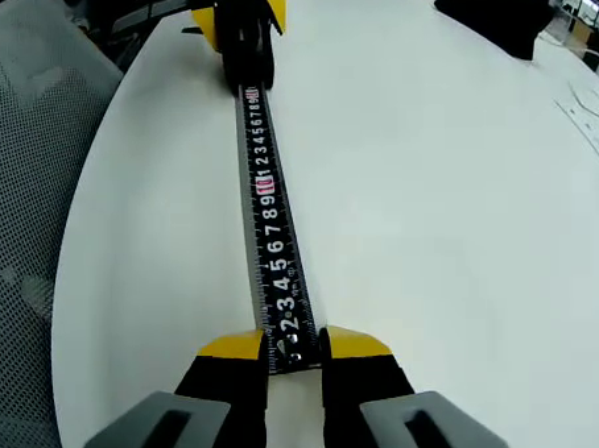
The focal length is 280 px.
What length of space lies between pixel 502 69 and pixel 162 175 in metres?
0.446

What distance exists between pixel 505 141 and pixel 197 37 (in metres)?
0.408

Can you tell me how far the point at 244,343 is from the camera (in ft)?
0.309

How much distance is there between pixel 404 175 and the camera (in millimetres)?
180

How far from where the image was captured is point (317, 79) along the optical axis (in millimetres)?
241

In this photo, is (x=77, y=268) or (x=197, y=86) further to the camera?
(x=197, y=86)

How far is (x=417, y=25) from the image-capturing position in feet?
1.108

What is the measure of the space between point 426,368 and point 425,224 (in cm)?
8.5

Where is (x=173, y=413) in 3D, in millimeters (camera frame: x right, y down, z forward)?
(-30, 48, 53)

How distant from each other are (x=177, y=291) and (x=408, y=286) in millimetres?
126

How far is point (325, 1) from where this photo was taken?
15.28 inches

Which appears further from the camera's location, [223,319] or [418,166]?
[418,166]

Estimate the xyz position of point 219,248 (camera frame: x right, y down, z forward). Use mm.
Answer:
(-45, 14, 156)

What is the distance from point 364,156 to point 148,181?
0.158 metres

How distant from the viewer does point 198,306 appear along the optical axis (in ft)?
0.455

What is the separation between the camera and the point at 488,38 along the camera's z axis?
1.095 ft

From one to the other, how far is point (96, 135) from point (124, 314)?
0.625 ft

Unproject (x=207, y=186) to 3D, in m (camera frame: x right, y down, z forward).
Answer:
(-0.061, -0.024, 0.178)

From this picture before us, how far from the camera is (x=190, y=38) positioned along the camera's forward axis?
0.318 meters

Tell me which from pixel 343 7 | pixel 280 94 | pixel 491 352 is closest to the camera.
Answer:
pixel 491 352

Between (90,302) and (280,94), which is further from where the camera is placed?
(280,94)

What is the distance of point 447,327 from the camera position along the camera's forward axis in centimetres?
12.9

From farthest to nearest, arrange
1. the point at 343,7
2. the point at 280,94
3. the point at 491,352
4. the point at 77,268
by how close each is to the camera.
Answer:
1. the point at 343,7
2. the point at 280,94
3. the point at 77,268
4. the point at 491,352
